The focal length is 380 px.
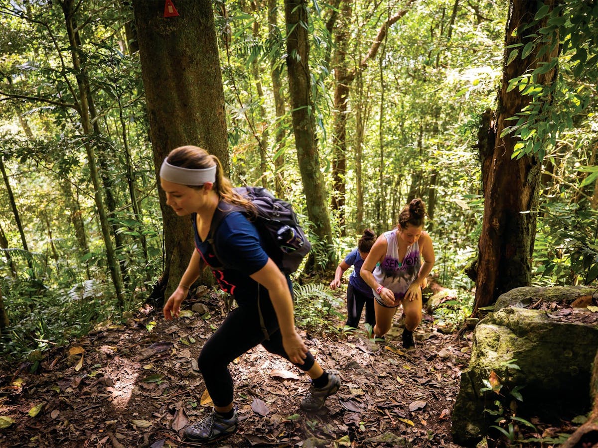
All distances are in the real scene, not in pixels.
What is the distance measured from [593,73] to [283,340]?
3.25 m

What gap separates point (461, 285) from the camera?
24.7 feet

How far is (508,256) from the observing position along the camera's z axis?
489 centimetres

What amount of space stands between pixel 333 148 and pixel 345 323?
237 inches

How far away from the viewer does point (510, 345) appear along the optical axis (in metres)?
2.96

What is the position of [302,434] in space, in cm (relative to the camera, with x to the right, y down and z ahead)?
(3, 165, 296)

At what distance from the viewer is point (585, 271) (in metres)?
4.10

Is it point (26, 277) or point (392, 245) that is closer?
point (392, 245)

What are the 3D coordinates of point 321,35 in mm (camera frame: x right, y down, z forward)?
(477, -4065, 8133)

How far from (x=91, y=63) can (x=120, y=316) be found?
3491 mm

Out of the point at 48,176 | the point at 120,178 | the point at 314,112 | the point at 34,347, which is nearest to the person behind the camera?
the point at 34,347

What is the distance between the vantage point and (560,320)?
2961 mm

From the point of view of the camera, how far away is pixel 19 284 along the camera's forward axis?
7449 mm

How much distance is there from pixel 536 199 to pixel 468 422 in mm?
3177

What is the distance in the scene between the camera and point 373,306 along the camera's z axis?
5543 mm

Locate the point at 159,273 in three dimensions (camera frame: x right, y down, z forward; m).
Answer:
(-2.00, 0.71, 5.45)

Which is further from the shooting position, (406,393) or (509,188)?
(509,188)

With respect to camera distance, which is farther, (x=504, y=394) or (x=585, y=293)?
(x=585, y=293)

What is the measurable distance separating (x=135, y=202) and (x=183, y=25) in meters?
2.87

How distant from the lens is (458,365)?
4.45 meters

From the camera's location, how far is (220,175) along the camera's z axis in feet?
7.82

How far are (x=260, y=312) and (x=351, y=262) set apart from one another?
10.2 feet

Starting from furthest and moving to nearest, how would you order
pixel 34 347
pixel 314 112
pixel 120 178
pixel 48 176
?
pixel 48 176, pixel 314 112, pixel 120 178, pixel 34 347
